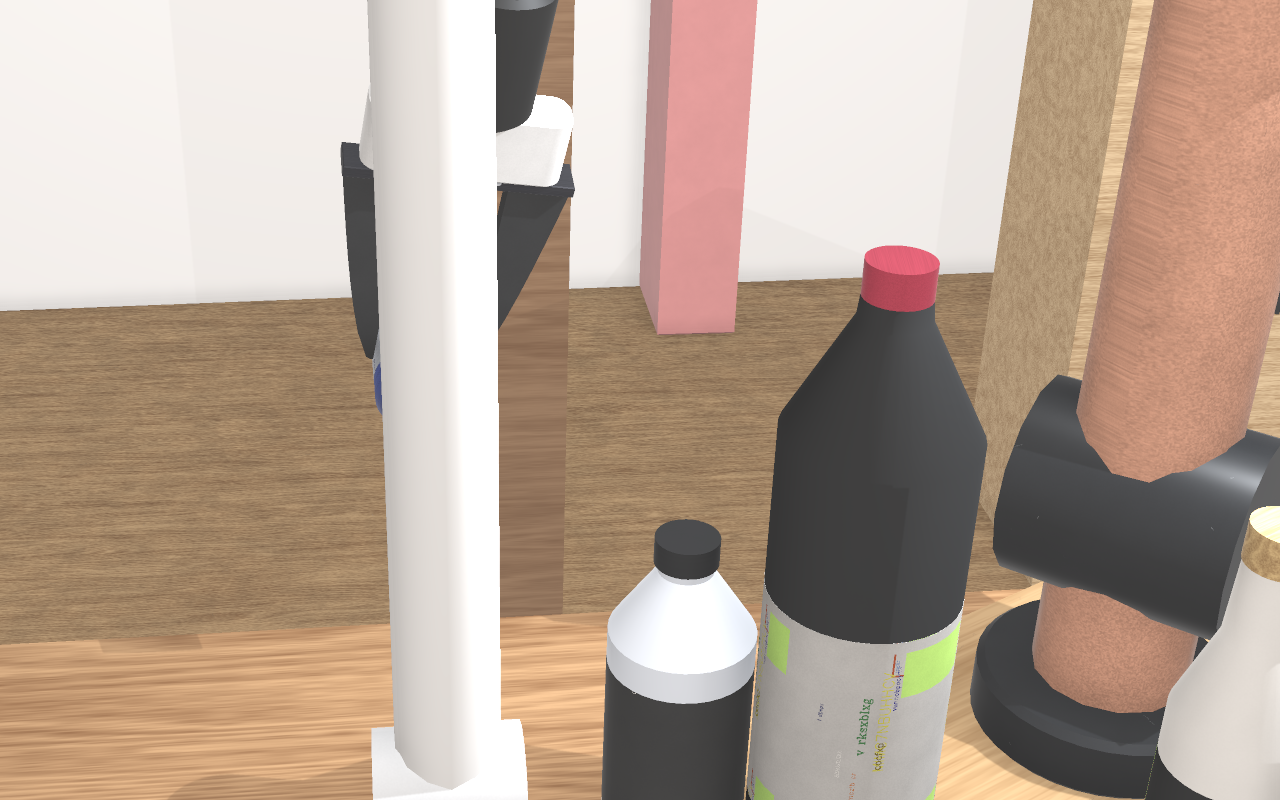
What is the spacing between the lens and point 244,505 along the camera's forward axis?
2768mm

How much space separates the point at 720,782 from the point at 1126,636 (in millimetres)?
222

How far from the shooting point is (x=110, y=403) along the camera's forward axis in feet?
10.020

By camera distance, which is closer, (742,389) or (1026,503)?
(1026,503)

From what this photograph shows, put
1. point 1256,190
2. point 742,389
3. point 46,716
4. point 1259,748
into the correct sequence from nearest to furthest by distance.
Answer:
point 1259,748
point 1256,190
point 46,716
point 742,389

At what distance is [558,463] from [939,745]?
1509 millimetres

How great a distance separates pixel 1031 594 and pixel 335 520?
1.852m

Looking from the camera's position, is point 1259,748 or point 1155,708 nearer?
point 1259,748

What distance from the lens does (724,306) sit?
11.070 feet

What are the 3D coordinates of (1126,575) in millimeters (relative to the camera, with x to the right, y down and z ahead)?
(235, 85, 829)

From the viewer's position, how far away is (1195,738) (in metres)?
0.697

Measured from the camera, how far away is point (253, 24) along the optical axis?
125.94 inches

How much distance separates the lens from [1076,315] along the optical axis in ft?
7.975

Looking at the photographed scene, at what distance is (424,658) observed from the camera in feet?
1.986

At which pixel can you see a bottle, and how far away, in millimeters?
(867, 553), 699 millimeters

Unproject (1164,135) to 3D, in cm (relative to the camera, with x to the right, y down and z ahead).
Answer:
(23.2, -11.7, 75.9)

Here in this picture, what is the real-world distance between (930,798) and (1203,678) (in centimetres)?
14.8

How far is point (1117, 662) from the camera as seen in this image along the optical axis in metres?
0.866
